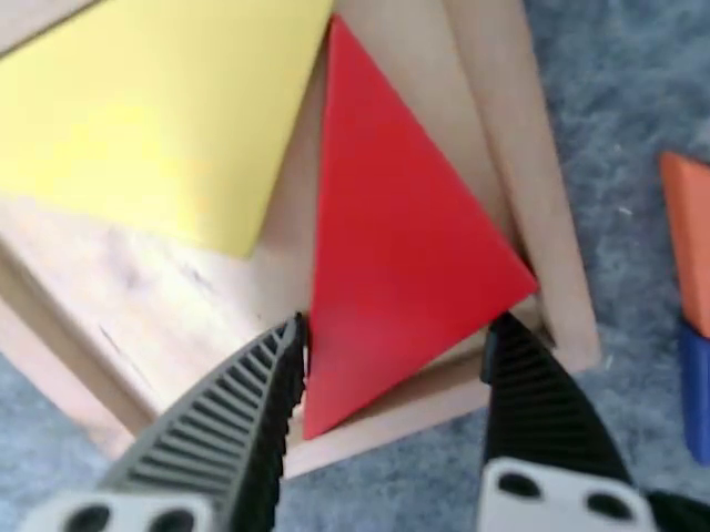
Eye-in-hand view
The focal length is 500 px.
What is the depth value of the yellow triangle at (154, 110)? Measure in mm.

The depth is 87 millimeters.

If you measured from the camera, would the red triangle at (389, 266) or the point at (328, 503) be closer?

The red triangle at (389, 266), it seems.

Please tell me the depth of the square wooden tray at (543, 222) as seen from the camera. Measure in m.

Close to 0.105 meters.

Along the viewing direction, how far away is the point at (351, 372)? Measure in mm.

Estimated at 119 millimeters.

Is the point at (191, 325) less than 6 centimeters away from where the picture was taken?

No.

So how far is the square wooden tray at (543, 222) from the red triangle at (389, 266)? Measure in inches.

roughly 1.3 inches

